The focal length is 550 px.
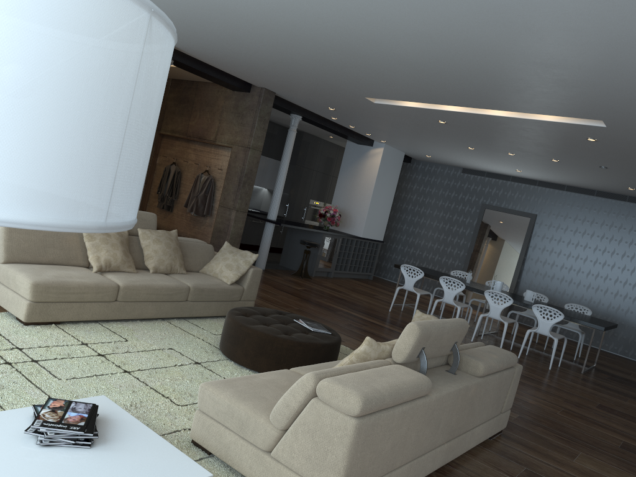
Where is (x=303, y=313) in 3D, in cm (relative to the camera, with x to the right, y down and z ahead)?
(-19, 99, 722)

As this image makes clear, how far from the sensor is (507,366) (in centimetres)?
410

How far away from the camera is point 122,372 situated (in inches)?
150

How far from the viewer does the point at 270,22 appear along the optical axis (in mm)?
5162

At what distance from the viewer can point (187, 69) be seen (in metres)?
8.06

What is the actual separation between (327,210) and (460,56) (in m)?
6.85

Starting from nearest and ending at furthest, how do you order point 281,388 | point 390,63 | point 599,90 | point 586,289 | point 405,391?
point 405,391, point 281,388, point 599,90, point 390,63, point 586,289

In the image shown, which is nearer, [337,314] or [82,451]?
[82,451]

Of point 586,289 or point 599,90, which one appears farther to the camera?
point 586,289

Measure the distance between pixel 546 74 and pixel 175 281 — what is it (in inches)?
153

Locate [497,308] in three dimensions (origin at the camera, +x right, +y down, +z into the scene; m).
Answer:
(2.61, 1.01, 7.99)

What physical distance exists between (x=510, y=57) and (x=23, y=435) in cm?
425

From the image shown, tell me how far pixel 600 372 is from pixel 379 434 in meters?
6.91

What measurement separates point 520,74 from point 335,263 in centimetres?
696

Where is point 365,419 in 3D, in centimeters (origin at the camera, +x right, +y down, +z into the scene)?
(21, 82, 249)

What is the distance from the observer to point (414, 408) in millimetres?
2888

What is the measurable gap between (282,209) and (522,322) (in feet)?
19.5

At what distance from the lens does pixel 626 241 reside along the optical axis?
10.5 metres

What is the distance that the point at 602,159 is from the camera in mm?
7766

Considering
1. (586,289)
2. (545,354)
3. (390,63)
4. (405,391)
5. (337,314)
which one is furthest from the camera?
(586,289)

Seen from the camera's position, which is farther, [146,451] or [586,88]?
[586,88]

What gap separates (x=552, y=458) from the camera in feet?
13.8

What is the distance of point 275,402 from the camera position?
2937 millimetres
